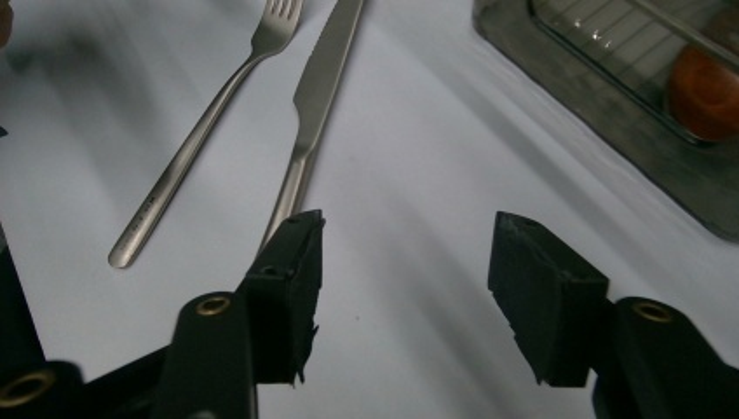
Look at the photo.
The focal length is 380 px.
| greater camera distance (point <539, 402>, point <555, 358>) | point <539, 402> |
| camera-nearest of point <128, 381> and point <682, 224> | point <128, 381> |
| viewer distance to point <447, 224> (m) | 0.163 |
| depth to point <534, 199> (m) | 0.159 |
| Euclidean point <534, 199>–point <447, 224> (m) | 0.038 |
